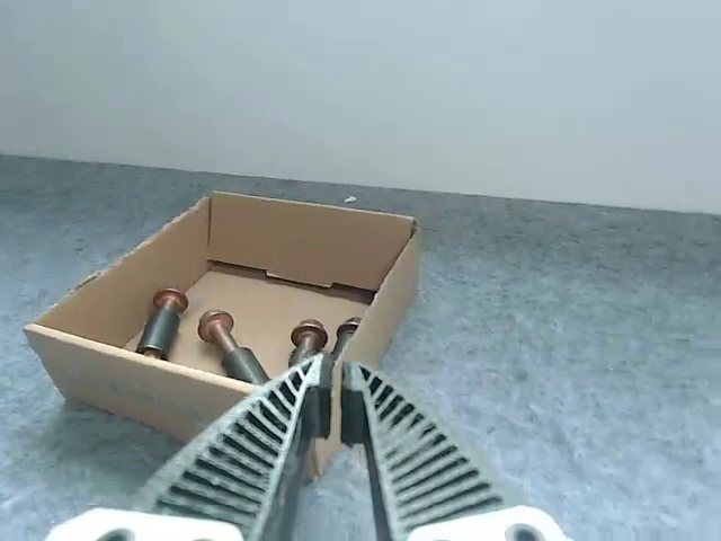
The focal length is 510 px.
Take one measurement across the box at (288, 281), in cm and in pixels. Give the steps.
Actual span ≈ 18.9 cm
Opposite edges: (95, 405), (394, 215)
Apparent span = √((394 - 95)² + (405 - 215)²) = 354 px
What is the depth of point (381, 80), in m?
0.417
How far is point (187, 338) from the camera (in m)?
0.303
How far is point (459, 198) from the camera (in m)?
0.443
